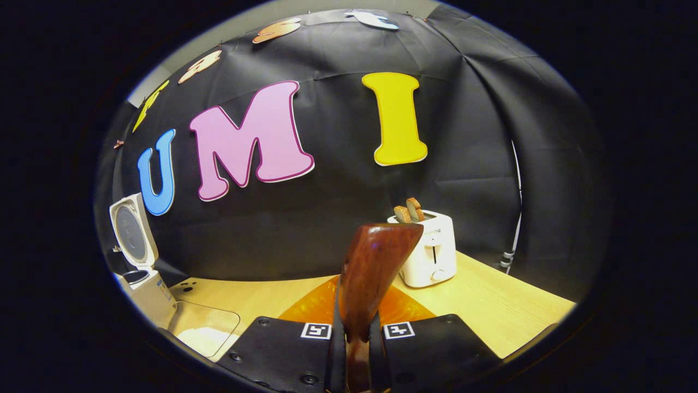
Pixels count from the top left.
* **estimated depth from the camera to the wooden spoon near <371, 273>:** 6.7 cm
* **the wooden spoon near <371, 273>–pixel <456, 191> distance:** 51.0 cm
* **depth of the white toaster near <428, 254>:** 32.2 cm
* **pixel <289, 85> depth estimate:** 36.3 cm
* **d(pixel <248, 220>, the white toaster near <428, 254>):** 47.6 cm
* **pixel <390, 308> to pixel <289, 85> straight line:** 55.6 cm
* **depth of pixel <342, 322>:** 7.3 cm
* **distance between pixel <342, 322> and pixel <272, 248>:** 47.2 cm
